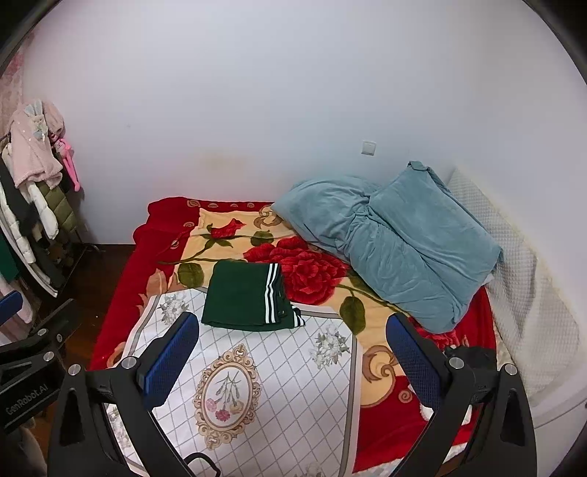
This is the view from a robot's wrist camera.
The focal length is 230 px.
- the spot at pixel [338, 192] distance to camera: 42 in
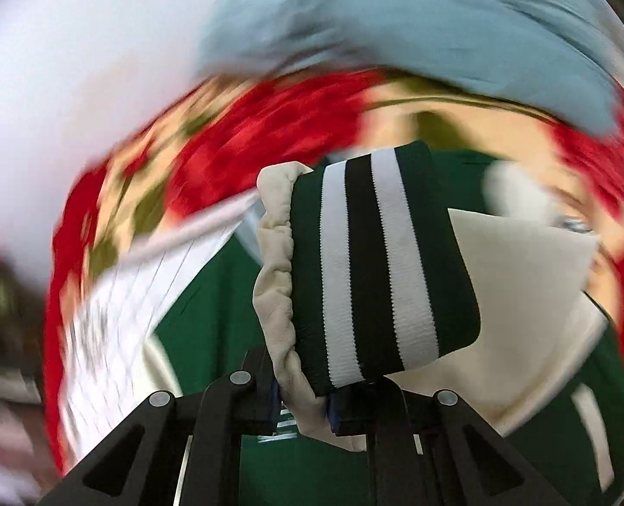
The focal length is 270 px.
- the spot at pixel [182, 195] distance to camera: 16 in
